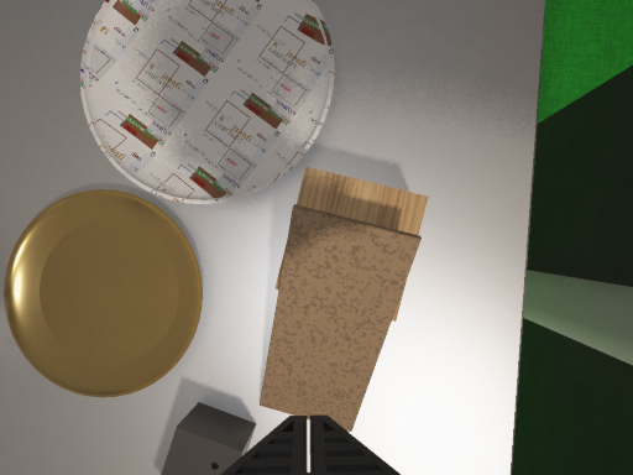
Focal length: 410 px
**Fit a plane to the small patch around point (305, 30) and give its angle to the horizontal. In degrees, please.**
23 degrees

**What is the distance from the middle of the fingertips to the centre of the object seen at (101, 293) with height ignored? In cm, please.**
16.6 cm

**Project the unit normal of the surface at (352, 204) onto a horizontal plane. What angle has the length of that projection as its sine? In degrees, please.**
0 degrees

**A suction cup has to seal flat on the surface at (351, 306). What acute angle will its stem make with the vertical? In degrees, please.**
29 degrees

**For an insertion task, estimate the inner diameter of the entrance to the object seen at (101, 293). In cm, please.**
14.6 cm

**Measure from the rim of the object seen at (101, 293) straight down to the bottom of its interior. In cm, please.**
0.9 cm

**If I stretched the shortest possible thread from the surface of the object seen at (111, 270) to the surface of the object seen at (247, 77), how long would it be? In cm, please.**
0.8 cm

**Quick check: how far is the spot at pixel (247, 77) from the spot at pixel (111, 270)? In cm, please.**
17.3 cm

